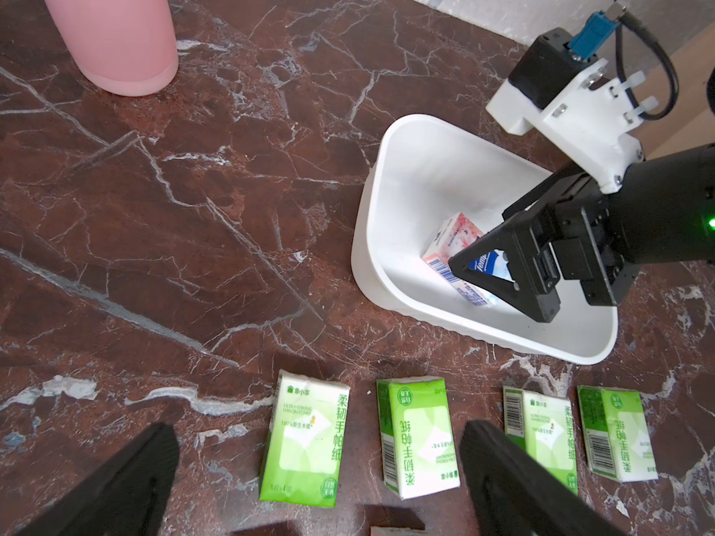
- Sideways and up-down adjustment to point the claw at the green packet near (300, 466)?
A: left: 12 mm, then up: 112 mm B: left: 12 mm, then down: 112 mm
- B: left: 12 mm, then down: 112 mm
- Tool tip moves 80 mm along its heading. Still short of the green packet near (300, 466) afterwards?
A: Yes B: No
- B: No
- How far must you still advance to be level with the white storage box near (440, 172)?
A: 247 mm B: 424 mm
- A: 247 mm
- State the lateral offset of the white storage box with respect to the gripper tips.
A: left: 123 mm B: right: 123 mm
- B: right: 123 mm
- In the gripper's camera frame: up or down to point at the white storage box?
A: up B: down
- A: up
